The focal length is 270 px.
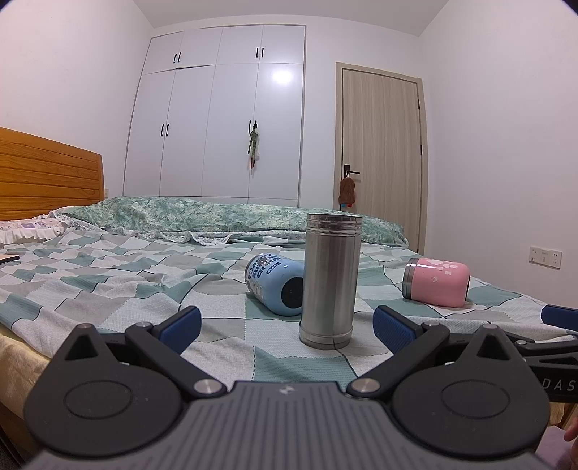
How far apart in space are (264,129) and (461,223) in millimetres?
1759

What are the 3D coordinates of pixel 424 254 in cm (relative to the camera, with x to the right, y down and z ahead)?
(124.1, 11.9, 225.2)

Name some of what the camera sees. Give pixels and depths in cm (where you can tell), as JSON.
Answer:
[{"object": "steel cup", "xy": [329, 280], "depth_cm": 26.4}, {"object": "checked green sheet", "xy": [108, 289], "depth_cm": 35.8}, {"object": "pink cup", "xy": [437, 282], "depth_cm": 37.8}, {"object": "wardrobe", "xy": [223, 116], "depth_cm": 213.0}, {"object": "wooden headboard", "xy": [46, 170]}, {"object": "rolled quilt", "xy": [216, 213], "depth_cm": 116.4}]

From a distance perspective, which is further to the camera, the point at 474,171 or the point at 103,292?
the point at 474,171

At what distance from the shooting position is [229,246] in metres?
0.931

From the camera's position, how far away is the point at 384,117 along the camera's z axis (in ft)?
7.038

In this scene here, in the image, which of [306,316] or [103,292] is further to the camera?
[103,292]

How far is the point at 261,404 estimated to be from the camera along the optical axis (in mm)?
54

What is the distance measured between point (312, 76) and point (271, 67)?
0.383 metres

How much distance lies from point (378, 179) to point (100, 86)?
2.528 m

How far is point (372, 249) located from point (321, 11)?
8.300ft

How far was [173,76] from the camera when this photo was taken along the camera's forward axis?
2.084m

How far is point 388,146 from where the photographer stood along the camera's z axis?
217.0cm

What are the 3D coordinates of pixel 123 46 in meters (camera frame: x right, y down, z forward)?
(-1.536, -1.803, 1.652)

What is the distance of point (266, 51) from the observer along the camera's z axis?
207.4 cm

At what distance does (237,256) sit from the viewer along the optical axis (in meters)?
0.750

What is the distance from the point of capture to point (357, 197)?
86.89 inches

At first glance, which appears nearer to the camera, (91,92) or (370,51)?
(91,92)
